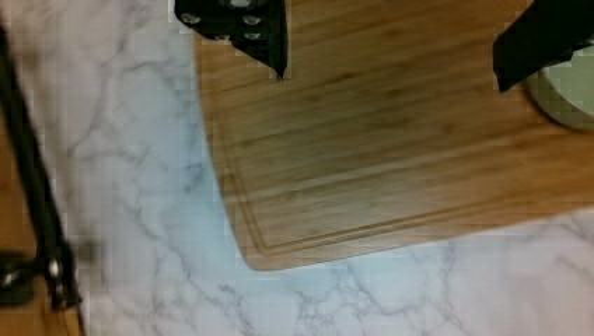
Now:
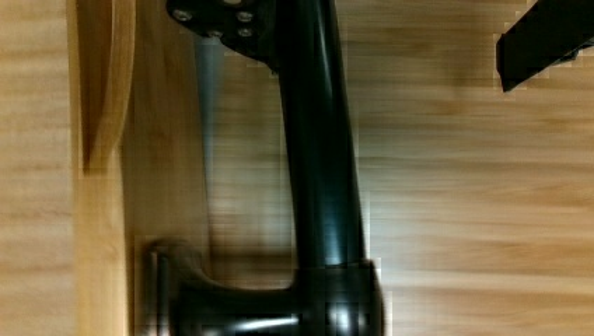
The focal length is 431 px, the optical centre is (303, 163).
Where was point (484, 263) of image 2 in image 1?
[352, 164]
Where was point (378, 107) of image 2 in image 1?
[286, 104]
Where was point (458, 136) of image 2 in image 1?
[327, 107]
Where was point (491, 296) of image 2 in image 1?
[359, 178]
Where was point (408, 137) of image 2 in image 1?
[303, 115]
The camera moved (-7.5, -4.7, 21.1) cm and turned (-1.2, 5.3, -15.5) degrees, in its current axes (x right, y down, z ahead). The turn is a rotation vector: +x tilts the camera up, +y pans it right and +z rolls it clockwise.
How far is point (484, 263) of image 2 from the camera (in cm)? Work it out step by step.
Match in image 1: (352, 164)
Lens distortion: small
With the camera's turn undone = (352, 164) rotated by (1.2, -5.3, 15.5) degrees = (312, 163)
Shift in x = 312 − 484 = -172 px
Pixels from centre = 312 − 303 = 9 px
Depth = (focal length × move right − pixels from centre × move ahead) ÷ shift = (431 × (-7.5) − 9 × 21.1) ÷ (-172) = (-3232.5 − 189.9) ÷ (-172) = -3422.4 ÷ (-172) = 19.9 cm
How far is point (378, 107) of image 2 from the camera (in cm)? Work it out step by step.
Match in image 1: (286, 104)
Lens distortion: small
With the camera's turn undone = (286, 104) rotated by (1.2, -5.3, 15.5) degrees = (264, 87)
Shift in x = 264 − 378 = -114 px
Pixels from centre = 264 − 303 = -39 px
Depth = (focal length × move right − pixels from centre × move ahead) ÷ shift = (431 × (-7.5) − (-39) × 21.1) ÷ (-114) = (-3232.5 − (-822.9)) ÷ (-114) = -2409.6 ÷ (-114) = 21.1 cm
